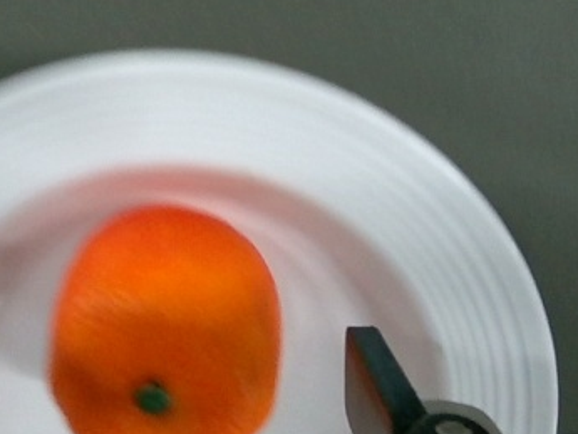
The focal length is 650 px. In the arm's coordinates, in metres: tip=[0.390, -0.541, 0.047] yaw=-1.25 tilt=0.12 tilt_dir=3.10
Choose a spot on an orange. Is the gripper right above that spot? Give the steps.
Orange: at (166, 320)
Going straight down, the gripper lands at: (158, 371)
Gap right in the image ≈ 0.004 m
Gap up in the image ≈ 0.018 m
Image right, in the arm's axes = (cos(yaw), sin(yaw)) = (cos(-1.25), sin(-1.25)) = (0.315, -0.949)
Image up, in the arm's axes = (-sin(yaw), cos(yaw)) = (0.949, 0.315)
Move = gap right × image right + gap up × image up = 0.004 × (0.315, -0.949) + 0.018 × (0.949, 0.315) = (0.018, 0.002) m
Target = tip + move = (0.390, -0.541) + (0.018, 0.002) = (0.408, -0.539) m
Distance to move = √(0.018² + 0.002²) = 0.018 m
Lined up (within 0.02 m)? 0.018 < 0.02, so yes
